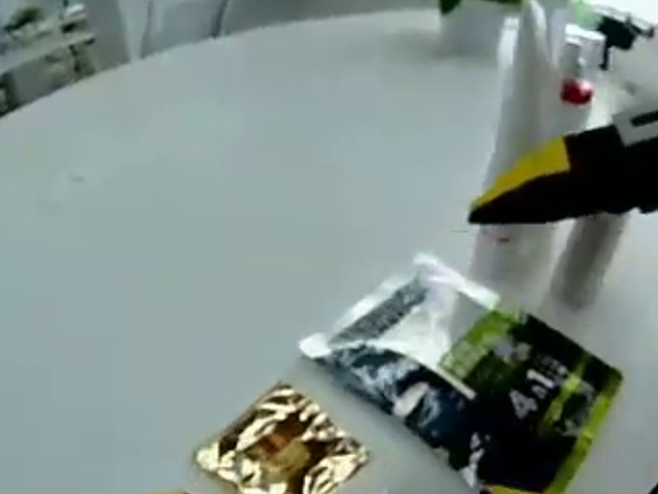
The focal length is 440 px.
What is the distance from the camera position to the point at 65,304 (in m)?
0.277

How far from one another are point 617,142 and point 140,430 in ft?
0.836

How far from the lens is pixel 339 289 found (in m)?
0.283

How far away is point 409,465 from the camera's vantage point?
7.34 inches

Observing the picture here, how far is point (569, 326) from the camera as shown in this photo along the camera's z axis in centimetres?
25.2

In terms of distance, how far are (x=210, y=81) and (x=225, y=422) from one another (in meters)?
0.634

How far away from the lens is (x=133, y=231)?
0.344m

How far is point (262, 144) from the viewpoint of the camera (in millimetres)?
464

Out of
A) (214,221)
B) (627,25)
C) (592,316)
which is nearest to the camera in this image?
(592,316)

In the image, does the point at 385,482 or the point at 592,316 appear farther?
the point at 592,316

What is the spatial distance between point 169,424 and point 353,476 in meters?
0.099

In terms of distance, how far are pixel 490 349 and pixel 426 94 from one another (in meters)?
0.468

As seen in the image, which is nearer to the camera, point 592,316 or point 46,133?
point 592,316

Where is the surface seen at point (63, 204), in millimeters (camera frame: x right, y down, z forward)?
(-273, -53, 395)

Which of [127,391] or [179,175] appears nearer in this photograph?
[127,391]

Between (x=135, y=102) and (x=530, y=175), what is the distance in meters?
0.662

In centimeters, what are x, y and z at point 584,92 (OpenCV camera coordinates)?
(16.7, -10.8, 24.3)

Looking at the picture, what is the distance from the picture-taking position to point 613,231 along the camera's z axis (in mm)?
223

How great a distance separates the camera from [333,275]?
0.293m

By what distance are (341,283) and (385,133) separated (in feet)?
0.828

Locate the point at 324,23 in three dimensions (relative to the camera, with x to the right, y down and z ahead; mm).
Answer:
(-10, -645, 1150)

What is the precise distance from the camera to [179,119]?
0.552 m

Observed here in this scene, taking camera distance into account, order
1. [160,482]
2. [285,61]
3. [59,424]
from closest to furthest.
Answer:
[160,482] < [59,424] < [285,61]
